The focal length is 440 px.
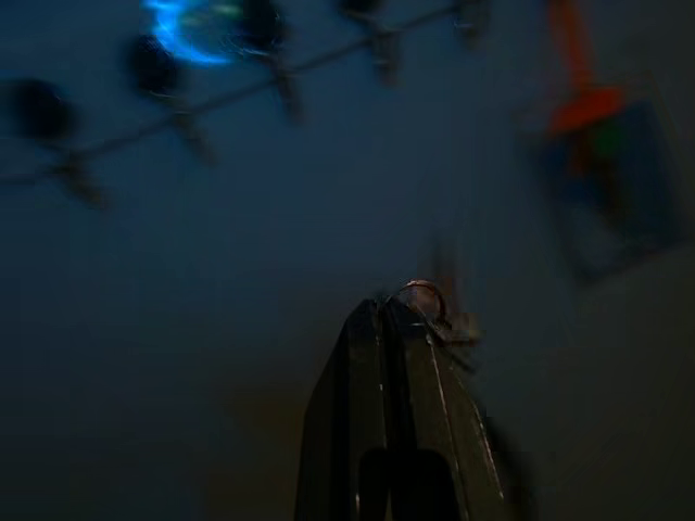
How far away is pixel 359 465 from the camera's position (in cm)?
6.7

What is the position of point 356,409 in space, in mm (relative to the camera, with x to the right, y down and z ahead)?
(2, 24, 73)

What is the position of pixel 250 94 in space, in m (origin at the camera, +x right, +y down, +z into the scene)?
(-0.033, -0.059, 0.150)

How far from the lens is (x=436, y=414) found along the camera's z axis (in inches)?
2.80

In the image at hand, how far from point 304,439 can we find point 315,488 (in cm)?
1.1

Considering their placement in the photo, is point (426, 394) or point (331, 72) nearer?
point (426, 394)

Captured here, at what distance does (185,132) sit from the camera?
146 millimetres

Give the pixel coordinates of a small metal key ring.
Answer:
(422, 295)

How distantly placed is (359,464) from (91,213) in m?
0.123

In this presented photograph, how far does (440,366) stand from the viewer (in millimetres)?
80

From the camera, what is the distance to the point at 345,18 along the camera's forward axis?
0.154 m

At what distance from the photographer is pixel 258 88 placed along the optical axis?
0.150 m

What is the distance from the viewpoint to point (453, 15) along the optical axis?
16.1cm

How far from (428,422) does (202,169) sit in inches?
4.51

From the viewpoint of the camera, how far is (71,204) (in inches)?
5.54
